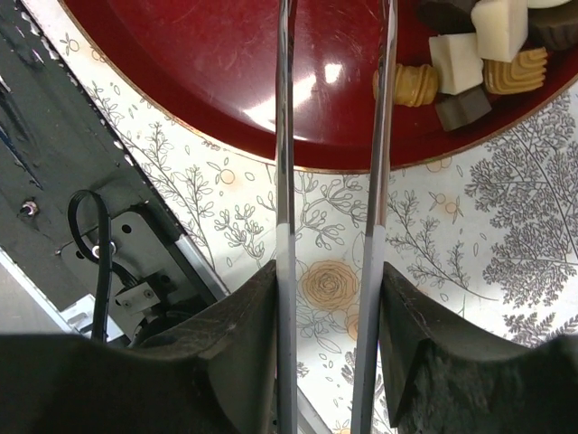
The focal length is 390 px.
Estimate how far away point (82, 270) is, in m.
0.258
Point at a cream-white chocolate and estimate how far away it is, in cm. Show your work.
Location: (456, 62)
Edges: (452, 34), (462, 91)
Size in pixels = sqrt((462 - 452)**2 + (91 - 34)**2) = 58 px
Actual size ~ 2.6 cm
Depth = focal length * actual size / size in pixels = 390 * 2.6 / 58 = 17.5 cm
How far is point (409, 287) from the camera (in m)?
0.113
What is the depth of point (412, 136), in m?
0.214
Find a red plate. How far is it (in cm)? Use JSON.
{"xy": [191, 47], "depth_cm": 20.7}
